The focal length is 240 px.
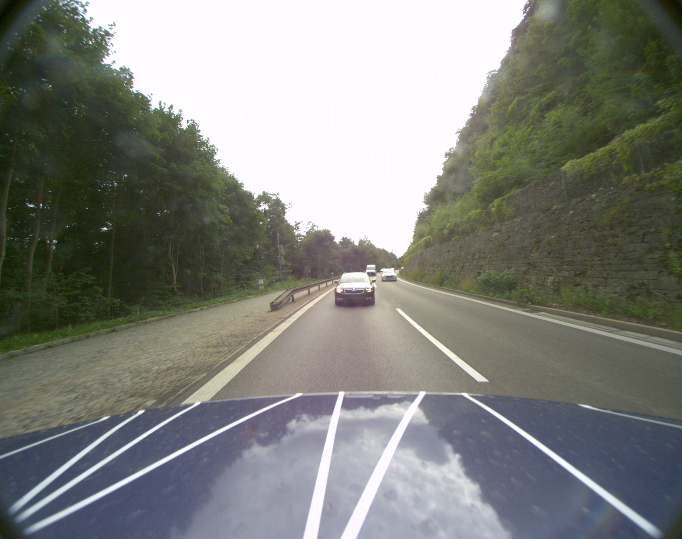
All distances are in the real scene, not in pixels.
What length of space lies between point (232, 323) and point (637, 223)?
1277cm

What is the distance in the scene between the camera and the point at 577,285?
7.87 meters

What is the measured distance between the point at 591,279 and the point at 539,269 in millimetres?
2254

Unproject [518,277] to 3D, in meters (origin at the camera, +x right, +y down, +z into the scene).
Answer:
(7.91, 0.22, 10.72)

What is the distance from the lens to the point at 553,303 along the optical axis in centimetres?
802

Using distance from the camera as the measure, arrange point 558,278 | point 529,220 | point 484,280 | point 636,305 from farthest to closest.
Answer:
point 484,280 > point 529,220 > point 558,278 > point 636,305

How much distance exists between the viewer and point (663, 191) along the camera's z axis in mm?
6129

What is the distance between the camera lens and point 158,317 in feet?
39.7

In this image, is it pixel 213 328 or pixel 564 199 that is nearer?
pixel 213 328

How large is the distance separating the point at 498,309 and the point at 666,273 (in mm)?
4230

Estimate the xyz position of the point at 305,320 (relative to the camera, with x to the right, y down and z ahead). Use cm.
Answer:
(-123, 164, 806)

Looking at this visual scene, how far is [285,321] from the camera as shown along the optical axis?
799cm

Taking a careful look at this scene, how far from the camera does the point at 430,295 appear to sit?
1427 centimetres

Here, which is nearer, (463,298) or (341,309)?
(341,309)

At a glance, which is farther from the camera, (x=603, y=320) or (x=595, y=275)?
(x=595, y=275)

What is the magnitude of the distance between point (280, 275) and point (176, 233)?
2599 centimetres

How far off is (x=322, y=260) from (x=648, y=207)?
55.4 metres

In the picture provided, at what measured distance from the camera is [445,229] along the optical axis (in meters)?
22.9

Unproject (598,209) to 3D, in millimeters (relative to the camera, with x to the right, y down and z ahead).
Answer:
(8287, -2027, 7759)

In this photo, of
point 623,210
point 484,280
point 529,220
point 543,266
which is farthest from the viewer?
point 484,280

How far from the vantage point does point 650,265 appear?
6.05 metres

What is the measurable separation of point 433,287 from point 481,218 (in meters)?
6.09

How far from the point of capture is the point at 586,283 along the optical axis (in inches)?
298
